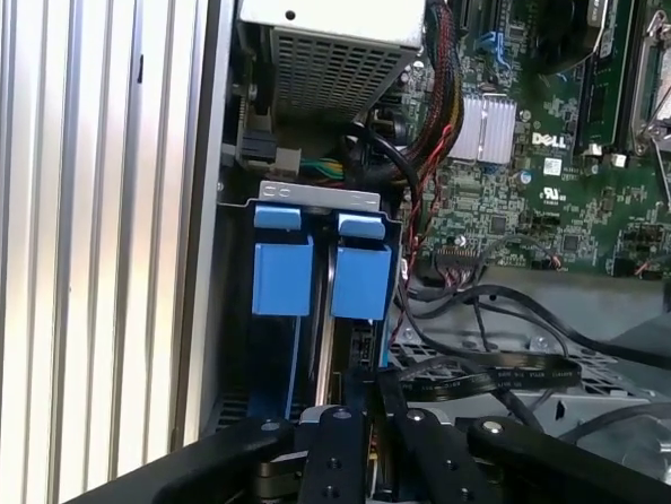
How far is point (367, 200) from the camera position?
0.164 meters

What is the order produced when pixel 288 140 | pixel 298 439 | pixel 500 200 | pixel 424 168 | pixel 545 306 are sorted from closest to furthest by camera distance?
1. pixel 298 439
2. pixel 424 168
3. pixel 288 140
4. pixel 500 200
5. pixel 545 306

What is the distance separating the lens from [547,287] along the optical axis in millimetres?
337

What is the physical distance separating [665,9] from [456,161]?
0.190m

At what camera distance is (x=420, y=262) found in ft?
1.022

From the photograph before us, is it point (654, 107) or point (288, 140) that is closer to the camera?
point (288, 140)

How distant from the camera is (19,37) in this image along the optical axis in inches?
11.00

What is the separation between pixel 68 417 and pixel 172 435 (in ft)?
0.230

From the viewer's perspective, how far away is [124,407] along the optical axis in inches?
12.04

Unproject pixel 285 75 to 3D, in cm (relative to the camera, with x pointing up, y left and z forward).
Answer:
(7.7, 2.2, 19.5)

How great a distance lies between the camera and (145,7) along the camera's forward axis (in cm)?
29.1

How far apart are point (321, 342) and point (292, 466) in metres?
0.078

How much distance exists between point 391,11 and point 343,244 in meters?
0.081

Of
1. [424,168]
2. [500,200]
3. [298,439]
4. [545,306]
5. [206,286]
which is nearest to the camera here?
[298,439]

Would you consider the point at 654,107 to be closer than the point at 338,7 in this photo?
No

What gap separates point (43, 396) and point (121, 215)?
5.23 inches

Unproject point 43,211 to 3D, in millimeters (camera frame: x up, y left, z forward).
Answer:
(26, 191, 288)

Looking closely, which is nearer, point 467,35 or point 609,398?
point 609,398

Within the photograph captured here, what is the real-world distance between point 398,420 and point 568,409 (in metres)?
0.184

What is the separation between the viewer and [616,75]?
28.9 centimetres

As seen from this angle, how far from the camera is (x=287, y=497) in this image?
0.095m

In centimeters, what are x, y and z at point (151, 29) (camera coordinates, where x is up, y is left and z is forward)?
(14.7, 12.1, 29.3)

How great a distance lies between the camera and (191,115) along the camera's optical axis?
11.80 inches
